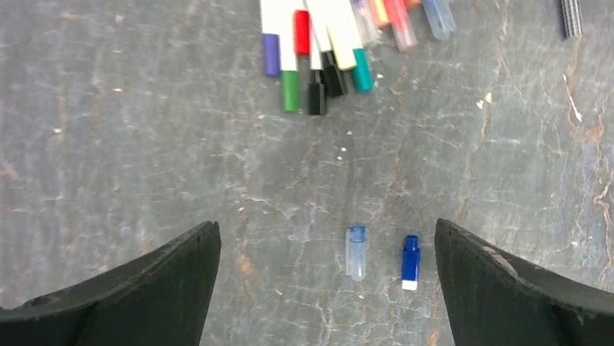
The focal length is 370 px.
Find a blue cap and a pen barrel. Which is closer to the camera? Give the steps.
Blue cap: at (412, 251), depth: about 28.0 cm
Pen barrel: at (575, 17), depth: about 23.9 cm
Depths: 23.9 < 28.0
Closer: pen barrel
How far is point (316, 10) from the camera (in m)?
0.265
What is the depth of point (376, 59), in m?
0.273
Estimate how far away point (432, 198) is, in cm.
28.0
